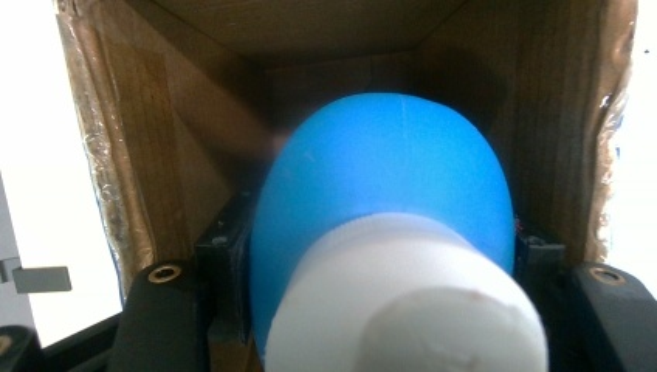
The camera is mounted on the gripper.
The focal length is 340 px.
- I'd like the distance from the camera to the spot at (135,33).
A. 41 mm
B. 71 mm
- B. 71 mm
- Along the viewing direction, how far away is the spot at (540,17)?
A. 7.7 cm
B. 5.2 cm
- A. 7.7 cm
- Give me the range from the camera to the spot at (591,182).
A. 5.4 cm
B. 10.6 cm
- A. 5.4 cm
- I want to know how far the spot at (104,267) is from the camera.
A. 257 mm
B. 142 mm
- A. 257 mm
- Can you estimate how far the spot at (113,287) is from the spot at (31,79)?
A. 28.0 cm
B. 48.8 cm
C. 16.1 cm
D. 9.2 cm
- C. 16.1 cm
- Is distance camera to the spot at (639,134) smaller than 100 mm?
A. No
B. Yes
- A. No
